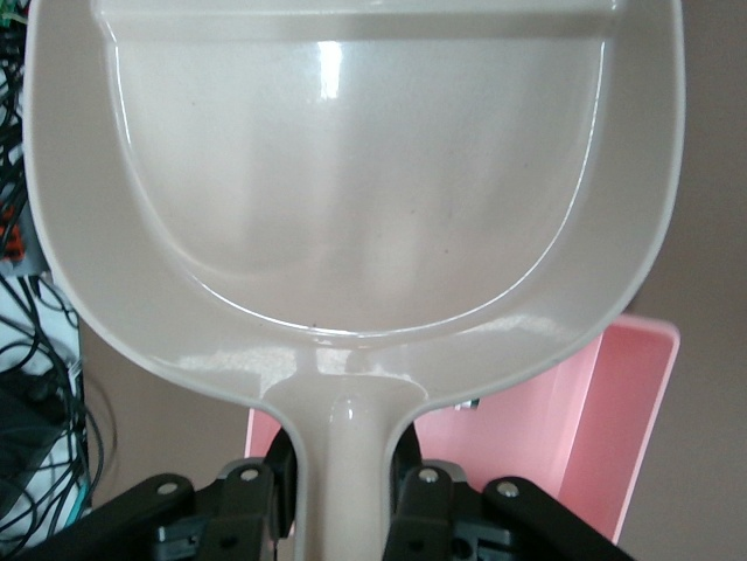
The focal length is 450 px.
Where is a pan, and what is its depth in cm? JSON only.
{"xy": [351, 188], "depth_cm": 19.3}
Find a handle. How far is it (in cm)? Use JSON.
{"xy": [343, 469], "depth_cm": 12.9}
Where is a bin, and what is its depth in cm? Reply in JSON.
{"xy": [585, 431], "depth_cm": 43.2}
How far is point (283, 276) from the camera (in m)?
0.193
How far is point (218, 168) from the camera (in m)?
0.192
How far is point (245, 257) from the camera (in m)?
0.193
